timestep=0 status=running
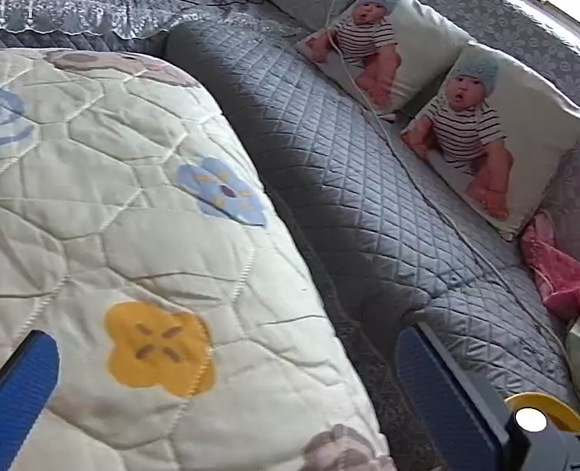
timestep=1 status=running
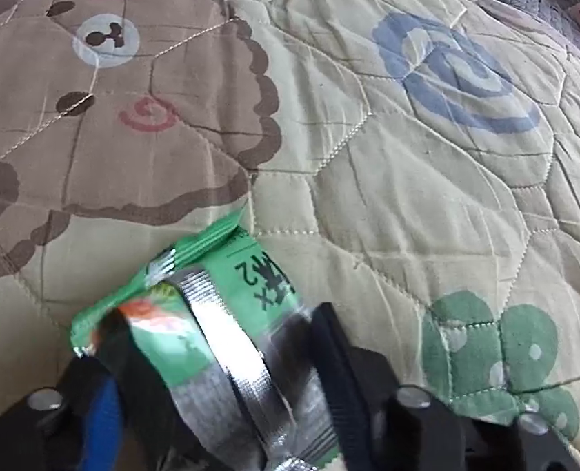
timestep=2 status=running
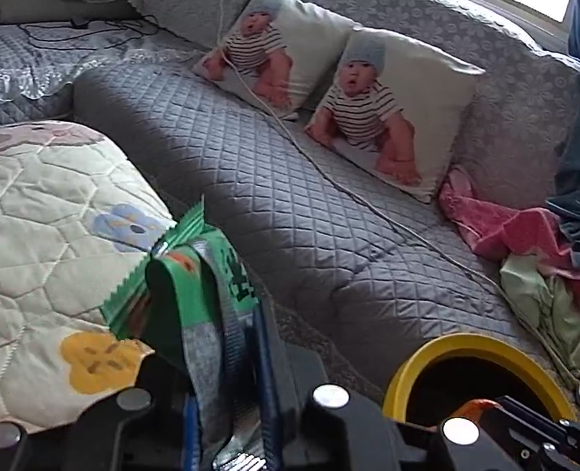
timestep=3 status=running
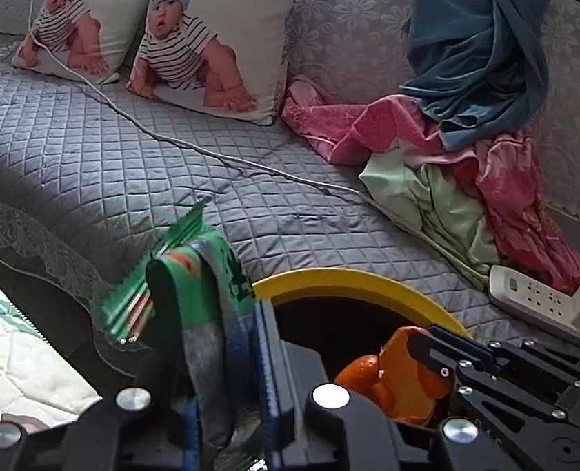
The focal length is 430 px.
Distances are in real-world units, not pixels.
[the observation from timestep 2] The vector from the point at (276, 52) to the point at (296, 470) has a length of 120 cm.
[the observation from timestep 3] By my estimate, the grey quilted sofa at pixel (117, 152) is 70 cm from the camera.
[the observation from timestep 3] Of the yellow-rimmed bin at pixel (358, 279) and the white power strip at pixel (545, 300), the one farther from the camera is the white power strip.
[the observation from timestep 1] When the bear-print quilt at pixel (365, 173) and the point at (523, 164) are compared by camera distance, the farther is the point at (523, 164).
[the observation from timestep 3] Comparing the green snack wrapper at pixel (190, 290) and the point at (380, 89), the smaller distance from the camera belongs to the green snack wrapper at pixel (190, 290).
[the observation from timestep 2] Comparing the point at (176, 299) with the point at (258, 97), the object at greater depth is the point at (258, 97).
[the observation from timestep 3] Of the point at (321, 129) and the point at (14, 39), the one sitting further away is the point at (14, 39).
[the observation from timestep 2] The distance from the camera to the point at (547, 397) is 42 cm.
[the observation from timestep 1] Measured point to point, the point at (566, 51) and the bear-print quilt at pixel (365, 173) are 30 cm apart.
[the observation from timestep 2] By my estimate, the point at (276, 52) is 113 cm from the camera.
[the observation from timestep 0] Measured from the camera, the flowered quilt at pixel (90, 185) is 28 cm away.
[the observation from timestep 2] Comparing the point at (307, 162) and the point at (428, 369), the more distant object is the point at (307, 162).
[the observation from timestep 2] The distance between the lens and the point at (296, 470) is 7 cm.
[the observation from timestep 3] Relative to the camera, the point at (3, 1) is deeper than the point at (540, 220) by 52 cm.
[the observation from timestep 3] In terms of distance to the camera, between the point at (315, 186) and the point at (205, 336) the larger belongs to the point at (315, 186).
